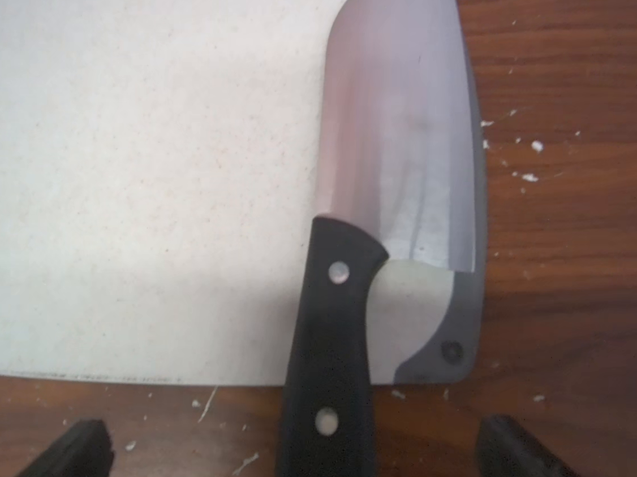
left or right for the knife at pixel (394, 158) I'm going with right.
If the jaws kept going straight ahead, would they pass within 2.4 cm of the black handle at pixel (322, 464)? Nope.
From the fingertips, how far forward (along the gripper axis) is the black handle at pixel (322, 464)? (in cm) 2.0 cm ahead.
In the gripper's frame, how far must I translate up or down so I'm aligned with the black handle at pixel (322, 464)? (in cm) You'd move 4.6 cm down.
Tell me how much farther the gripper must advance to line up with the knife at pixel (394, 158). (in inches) Looks like 4.3 in.
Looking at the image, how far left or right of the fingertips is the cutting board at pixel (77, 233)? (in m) That's 0.104 m left.
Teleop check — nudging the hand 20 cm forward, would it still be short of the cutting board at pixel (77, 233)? Nope.
